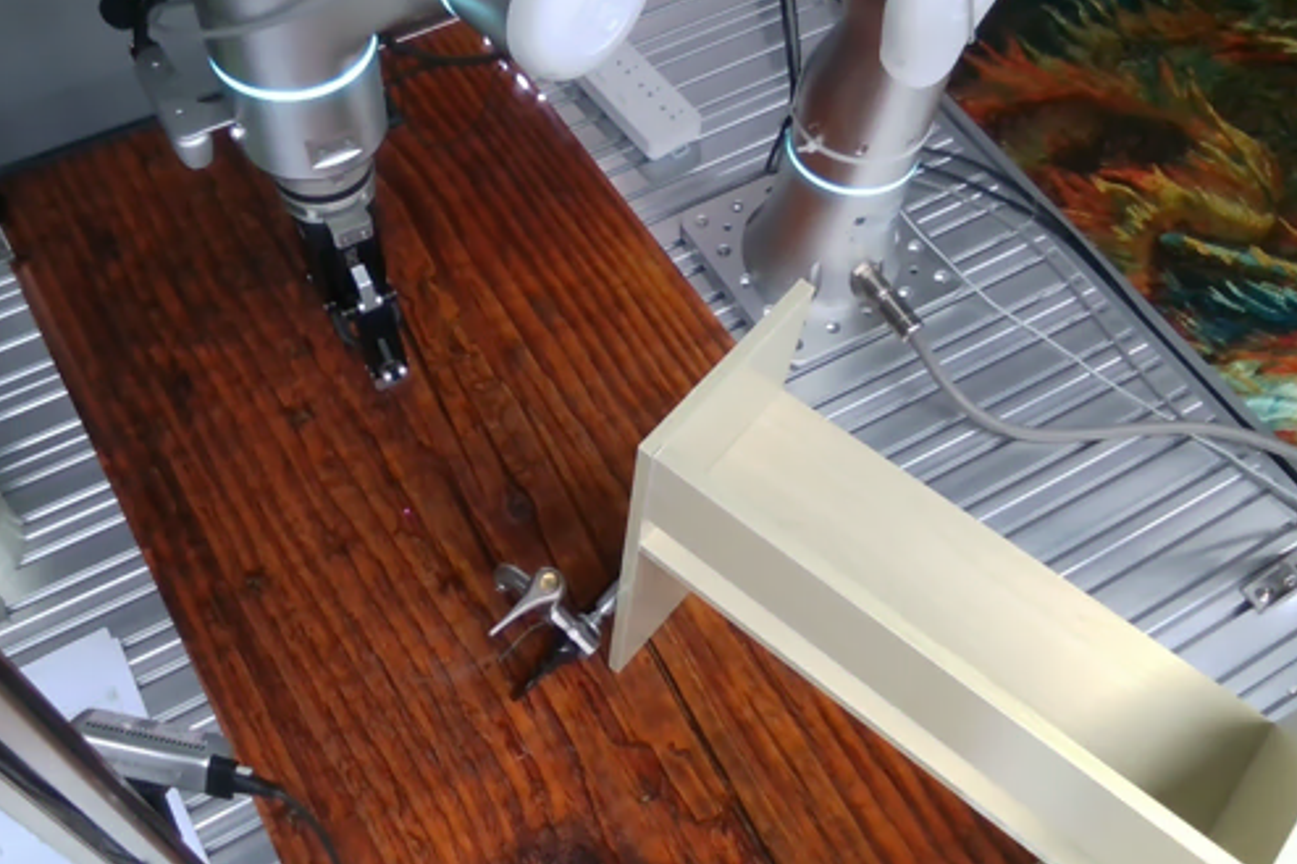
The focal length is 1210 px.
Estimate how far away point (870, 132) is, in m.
1.04
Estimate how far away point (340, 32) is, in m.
0.68
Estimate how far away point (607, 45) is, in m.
0.68
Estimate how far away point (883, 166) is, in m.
1.08
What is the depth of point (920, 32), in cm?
93.5
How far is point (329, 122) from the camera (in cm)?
73.1
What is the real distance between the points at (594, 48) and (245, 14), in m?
0.19
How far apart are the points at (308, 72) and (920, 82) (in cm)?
54.3
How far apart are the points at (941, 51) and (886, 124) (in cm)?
8.0
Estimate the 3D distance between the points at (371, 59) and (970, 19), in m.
0.50
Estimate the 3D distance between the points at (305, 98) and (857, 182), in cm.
56.9
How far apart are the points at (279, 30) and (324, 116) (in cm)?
7.1
